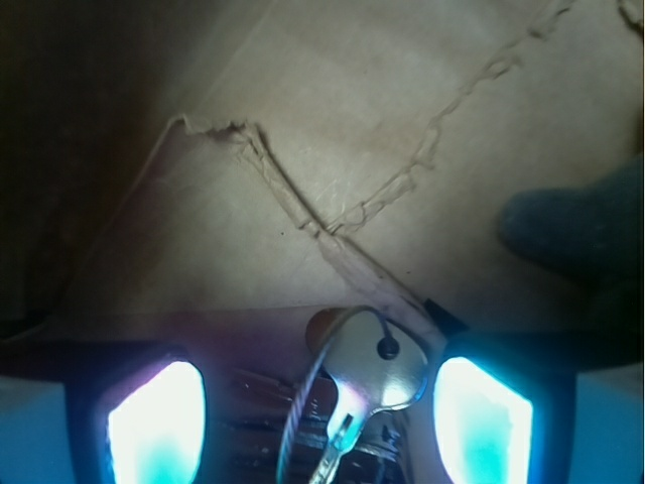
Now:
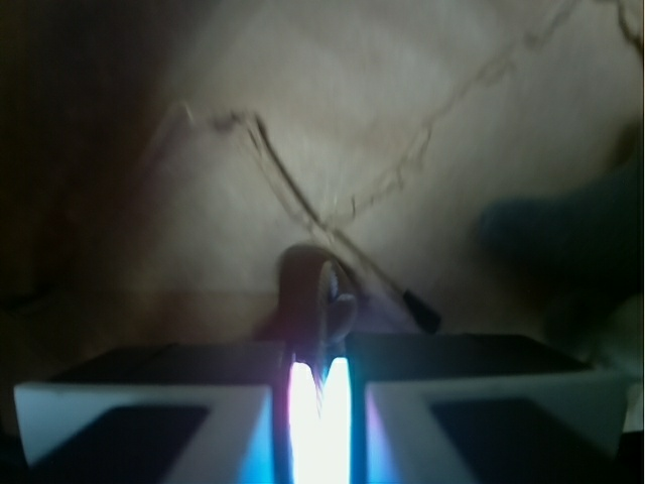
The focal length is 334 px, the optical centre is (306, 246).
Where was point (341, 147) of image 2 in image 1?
[346, 152]
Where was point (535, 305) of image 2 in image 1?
[568, 308]
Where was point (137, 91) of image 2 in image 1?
[136, 106]
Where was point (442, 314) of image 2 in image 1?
[468, 324]
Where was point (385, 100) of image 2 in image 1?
[390, 101]
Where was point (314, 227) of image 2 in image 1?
[323, 236]
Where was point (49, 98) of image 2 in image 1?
[45, 113]
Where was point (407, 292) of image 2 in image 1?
[429, 301]
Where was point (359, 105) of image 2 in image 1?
[363, 108]
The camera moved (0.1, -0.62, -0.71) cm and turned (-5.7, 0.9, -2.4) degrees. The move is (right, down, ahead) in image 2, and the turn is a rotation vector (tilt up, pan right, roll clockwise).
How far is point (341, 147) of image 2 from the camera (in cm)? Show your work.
Match in image 1: (346, 152)
Lens distortion: small
With the camera's turn undone = (346, 152) rotated by (5.7, -0.9, 2.4) degrees = (347, 117)
Disparity in y = 117 - 147 = -30 px
Pixels from centre = 117 - 246 = -129 px
Depth = (focal length · move down - pixels from centre · move ahead) / disparity = (334 · (-0.62) - (-129) · (-0.71)) / (-30) = (-207.08 - 91.59) / (-30) = -298.67 / (-30) = 10.0 cm
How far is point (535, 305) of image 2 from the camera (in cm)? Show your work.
Match in image 1: (568, 308)
Lens distortion: too large to triangulate
Estimated depth ≈ 9.2 cm
